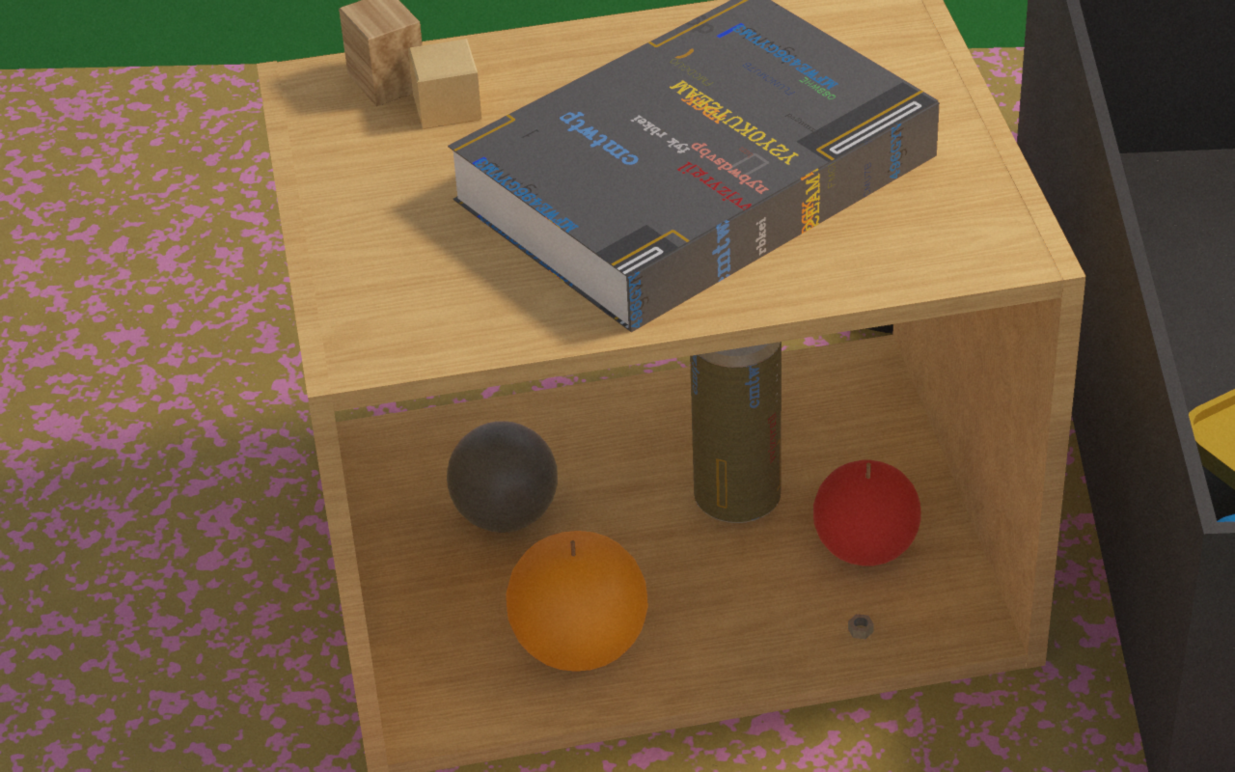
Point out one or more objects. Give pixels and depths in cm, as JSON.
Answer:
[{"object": "book", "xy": [693, 156], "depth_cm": 132.8}, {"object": "can", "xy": [737, 431], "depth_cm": 151.6}]

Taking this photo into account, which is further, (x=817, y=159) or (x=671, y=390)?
(x=671, y=390)

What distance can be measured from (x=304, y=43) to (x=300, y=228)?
1.921 metres

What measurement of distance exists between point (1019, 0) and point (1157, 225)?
4.954ft

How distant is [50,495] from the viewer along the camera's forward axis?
1.630 metres

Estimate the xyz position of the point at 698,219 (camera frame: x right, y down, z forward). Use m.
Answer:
(0.040, -0.082, 1.289)

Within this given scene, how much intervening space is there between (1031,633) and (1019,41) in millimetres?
1811

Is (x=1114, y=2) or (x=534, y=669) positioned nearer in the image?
(x=534, y=669)

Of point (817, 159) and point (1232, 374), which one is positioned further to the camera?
point (1232, 374)

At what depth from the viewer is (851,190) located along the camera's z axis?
4.409 ft

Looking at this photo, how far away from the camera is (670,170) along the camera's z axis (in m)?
1.320

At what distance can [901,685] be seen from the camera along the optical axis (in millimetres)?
1480

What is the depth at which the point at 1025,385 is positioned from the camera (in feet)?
4.590

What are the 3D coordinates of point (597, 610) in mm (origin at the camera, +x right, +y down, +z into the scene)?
(-11, 124, 1440)

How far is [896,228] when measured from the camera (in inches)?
52.56

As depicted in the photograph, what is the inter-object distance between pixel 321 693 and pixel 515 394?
0.861 ft

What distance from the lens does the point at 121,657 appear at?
1.525 m

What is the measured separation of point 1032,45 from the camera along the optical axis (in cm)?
175.0
